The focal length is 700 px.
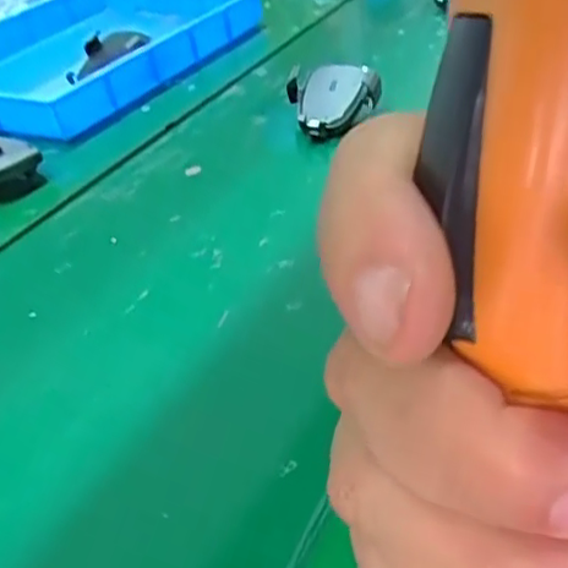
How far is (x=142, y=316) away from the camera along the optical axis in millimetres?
539

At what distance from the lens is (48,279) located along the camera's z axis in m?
0.601

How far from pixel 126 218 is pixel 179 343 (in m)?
0.190

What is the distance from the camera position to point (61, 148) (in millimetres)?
792

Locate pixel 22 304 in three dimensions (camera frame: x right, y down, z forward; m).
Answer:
(-0.194, 0.021, 0.578)

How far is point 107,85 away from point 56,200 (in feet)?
0.533

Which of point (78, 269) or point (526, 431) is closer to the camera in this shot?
point (526, 431)

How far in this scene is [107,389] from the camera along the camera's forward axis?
47.6 cm

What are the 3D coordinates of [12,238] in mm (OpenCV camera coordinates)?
(-227, -33, 663)

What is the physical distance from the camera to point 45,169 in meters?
0.756

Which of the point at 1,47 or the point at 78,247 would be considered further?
the point at 1,47

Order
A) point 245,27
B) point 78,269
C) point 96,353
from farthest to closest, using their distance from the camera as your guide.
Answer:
point 245,27 → point 78,269 → point 96,353

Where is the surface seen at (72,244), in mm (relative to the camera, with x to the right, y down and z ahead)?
(-171, -28, 637)

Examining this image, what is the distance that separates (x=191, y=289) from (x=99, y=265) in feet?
0.292

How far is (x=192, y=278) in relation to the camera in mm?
573

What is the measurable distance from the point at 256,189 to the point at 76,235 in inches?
6.20

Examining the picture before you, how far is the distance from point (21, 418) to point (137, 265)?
172 millimetres

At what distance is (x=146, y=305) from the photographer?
54.9 cm

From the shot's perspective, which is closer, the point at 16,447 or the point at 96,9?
the point at 16,447

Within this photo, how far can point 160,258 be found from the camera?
59.9 centimetres

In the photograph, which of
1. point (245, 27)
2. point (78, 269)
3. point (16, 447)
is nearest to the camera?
point (16, 447)

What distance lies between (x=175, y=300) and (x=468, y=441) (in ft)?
1.520

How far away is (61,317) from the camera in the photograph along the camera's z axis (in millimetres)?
554
